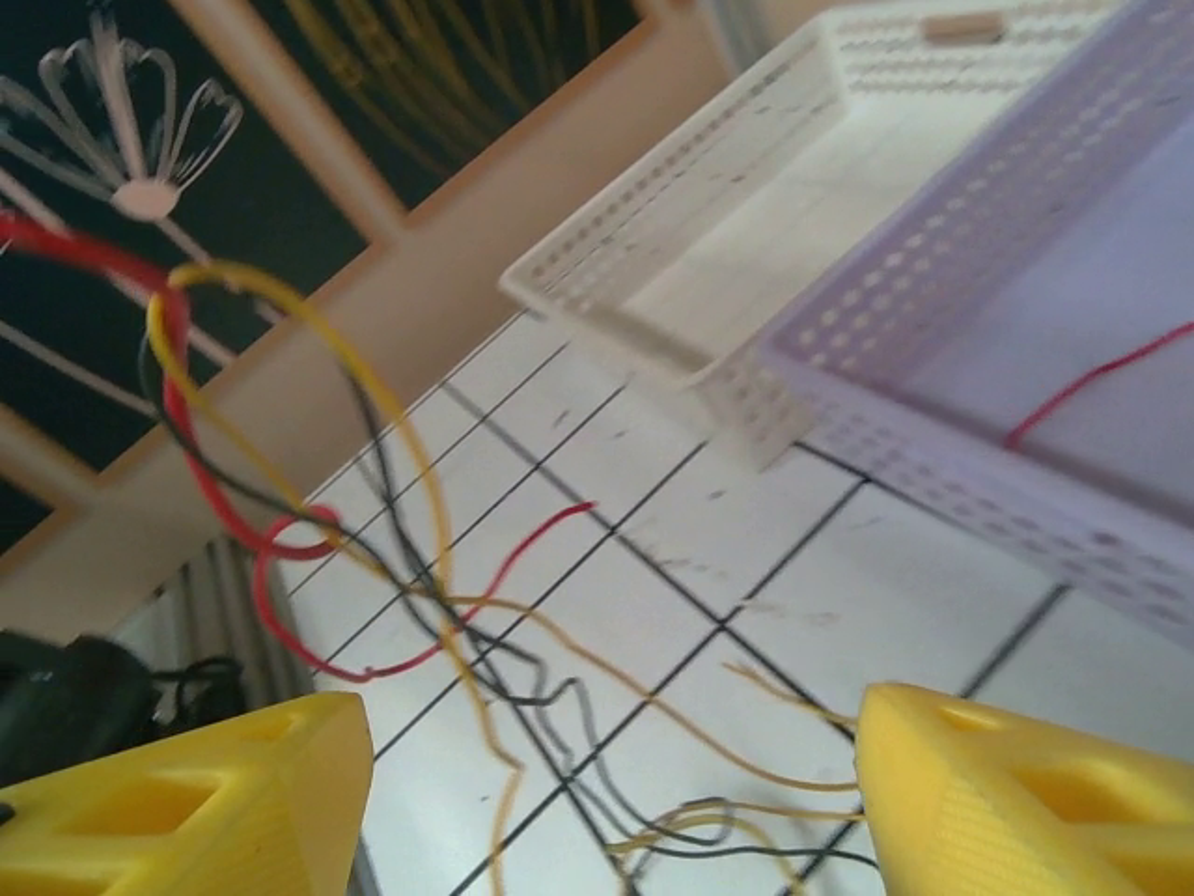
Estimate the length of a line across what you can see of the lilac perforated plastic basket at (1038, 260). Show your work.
Physical size ≈ 17.6 cm
Edge pixels: (773, 324), (1176, 324)
Size in the image = 1176 - 773 = 403 px
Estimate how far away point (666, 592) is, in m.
0.369
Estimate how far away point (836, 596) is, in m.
0.320
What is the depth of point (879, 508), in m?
0.339
